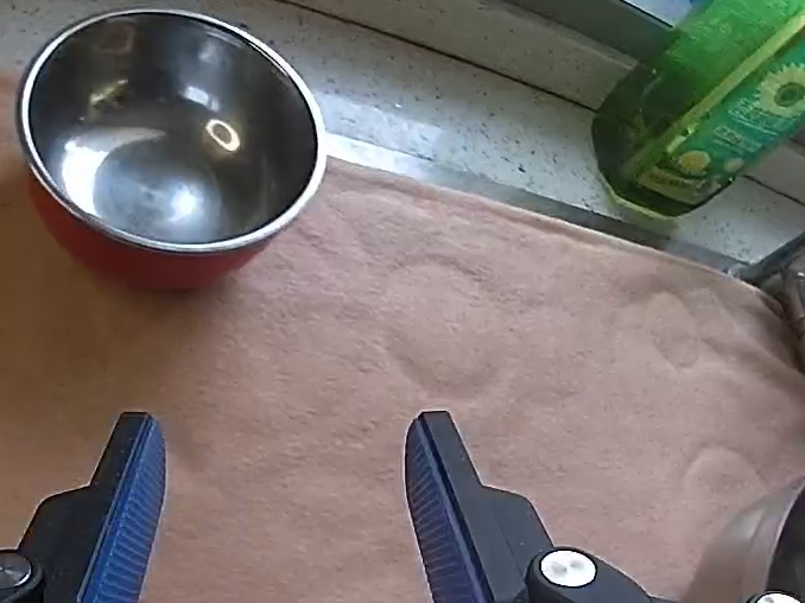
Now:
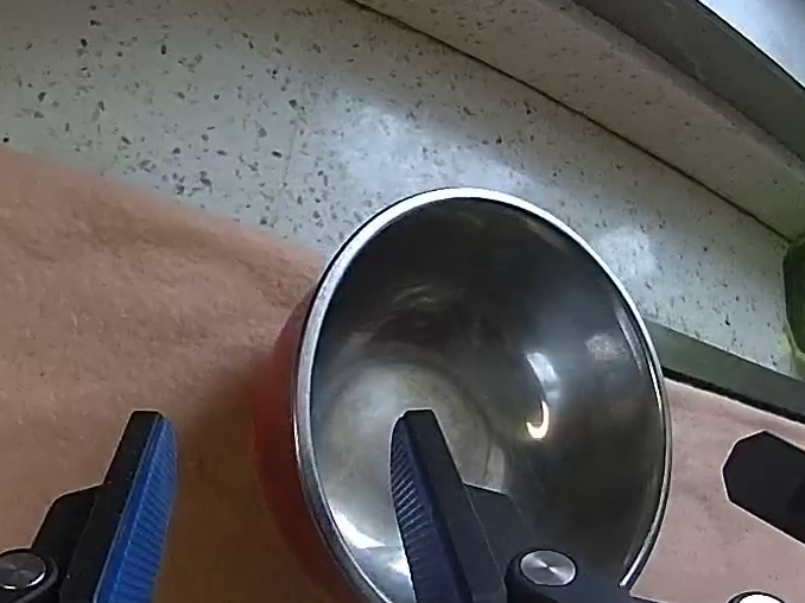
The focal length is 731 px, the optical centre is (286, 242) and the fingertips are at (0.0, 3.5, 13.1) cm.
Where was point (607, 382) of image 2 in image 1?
[279, 113]
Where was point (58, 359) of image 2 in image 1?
out of view
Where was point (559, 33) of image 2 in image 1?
out of view
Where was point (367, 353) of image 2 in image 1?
[81, 118]
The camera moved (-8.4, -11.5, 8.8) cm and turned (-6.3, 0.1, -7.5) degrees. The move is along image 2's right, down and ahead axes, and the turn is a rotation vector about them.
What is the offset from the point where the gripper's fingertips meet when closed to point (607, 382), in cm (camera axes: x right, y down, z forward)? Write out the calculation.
Match in image 1: (279, 113)
Lens distortion: large, but it mostly cancels out here
Corrected for the turn = (279, 113) rotated by (6.3, -0.1, 7.5) degrees = (300, 28)
Shift in y = 28 − 382 = -354 px
Pixels from centre = 28 − 242 = -214 px
Depth = (focal length × move down − pixels from centre × move ahead) ÷ shift = (731 × (-11.5) − (-214) × 8.8) ÷ (-354) = (-8406.5 − (-1883.2)) ÷ (-354) = -6523.3 ÷ (-354) = 18.4 cm
Right of the camera ≈ 8.8 cm
Down from the camera ≈ 3.9 cm
From the fingertips = (right, down, depth) − fingertips = (8.8, 3.9, 18.4) − (0.0, 3.5, 13.1) = (8.8, 0.4, 5.3) cm
Between the fingers? no
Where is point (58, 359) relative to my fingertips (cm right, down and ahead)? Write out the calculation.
Match in image 1: out of view, so can't triangulate
Depth ≈ 17.1 cm
Right of the camera ≈ -5.6 cm
Down from the camera ≈ 2.9 cm
From the fingertips = (right, down, depth) − fingertips = (-5.6, 2.9, 17.1) − (0.0, 3.5, 13.1) = (-5.6, -0.6, 4.0) cm
Between the fingers? no
